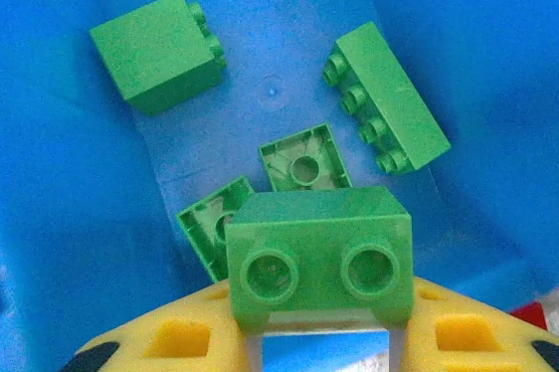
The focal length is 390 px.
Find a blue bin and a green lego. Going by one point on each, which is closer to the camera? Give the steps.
Blue bin: at (510, 36), depth ≈ 11.6 cm
Green lego: at (321, 250), depth ≈ 6.8 cm
Comparison: 6.8 < 11.6
Closer: green lego
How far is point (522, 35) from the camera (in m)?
0.112
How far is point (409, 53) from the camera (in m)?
0.177
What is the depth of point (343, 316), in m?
0.070
